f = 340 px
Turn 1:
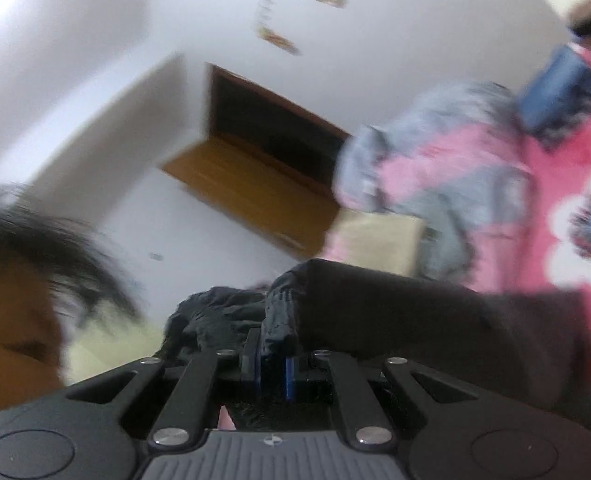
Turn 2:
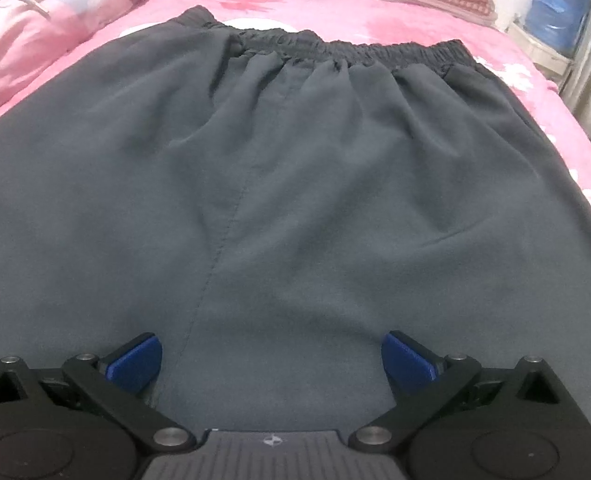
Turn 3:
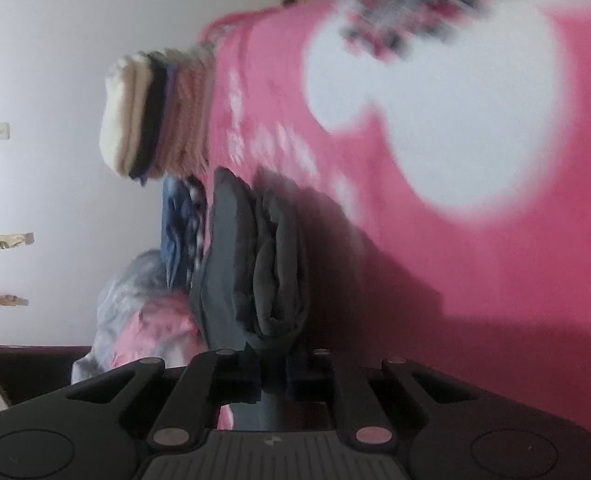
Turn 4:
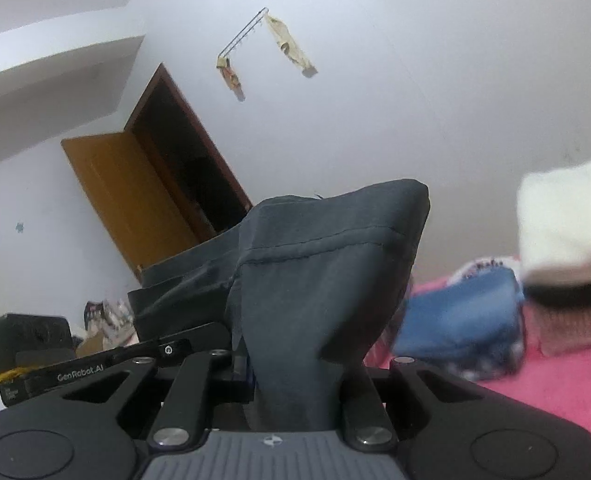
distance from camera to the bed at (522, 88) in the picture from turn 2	1.0 feet.
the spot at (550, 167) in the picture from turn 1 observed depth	2.0 feet.
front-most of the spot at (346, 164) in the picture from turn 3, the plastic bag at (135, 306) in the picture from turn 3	The spot at (346, 164) in the picture from turn 3.
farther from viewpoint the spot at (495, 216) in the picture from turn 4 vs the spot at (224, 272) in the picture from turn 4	The spot at (495, 216) in the picture from turn 4.
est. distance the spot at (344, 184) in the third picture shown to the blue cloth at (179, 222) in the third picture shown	1.9 feet.
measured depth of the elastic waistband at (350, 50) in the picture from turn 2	0.8 feet.
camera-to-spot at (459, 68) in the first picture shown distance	5.0 feet.
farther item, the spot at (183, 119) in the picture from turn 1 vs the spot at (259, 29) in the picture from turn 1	The spot at (183, 119) in the picture from turn 1.
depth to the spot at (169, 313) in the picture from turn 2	0.4 feet.
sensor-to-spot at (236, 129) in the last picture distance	6.4 feet.
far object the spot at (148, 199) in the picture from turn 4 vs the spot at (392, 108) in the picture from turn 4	The spot at (148, 199) in the picture from turn 4.
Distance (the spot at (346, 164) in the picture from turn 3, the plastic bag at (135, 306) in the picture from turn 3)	2.5 feet.
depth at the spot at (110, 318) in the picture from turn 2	0.4 feet.
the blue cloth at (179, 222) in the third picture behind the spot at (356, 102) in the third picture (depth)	1.7 feet.
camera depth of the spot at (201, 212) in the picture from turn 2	0.5 feet.
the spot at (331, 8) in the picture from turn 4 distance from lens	4.3 feet.
